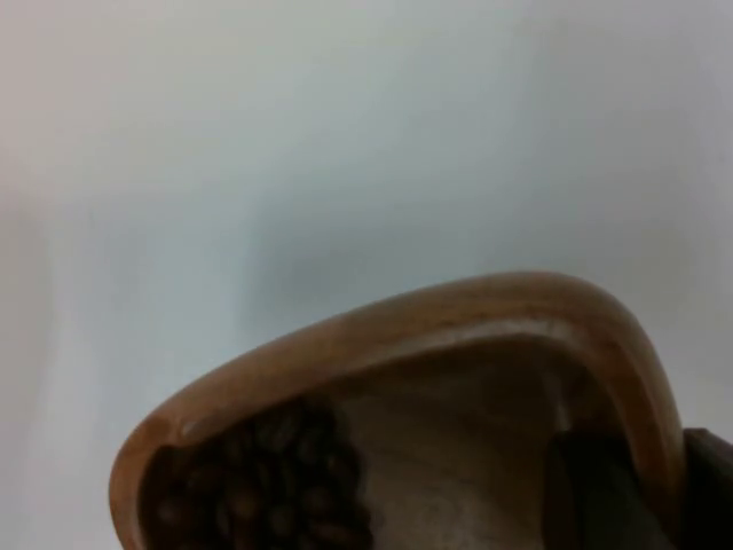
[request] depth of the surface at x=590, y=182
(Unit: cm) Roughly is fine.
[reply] 20 cm.
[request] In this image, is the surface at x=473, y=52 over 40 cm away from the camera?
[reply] No.
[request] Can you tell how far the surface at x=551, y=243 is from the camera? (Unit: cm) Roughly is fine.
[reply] 20 cm.
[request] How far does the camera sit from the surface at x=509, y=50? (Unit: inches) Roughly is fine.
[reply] 8 in.
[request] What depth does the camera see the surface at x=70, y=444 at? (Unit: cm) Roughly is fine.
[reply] 22 cm.
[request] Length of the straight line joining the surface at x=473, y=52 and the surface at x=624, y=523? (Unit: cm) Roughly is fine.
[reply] 16 cm.
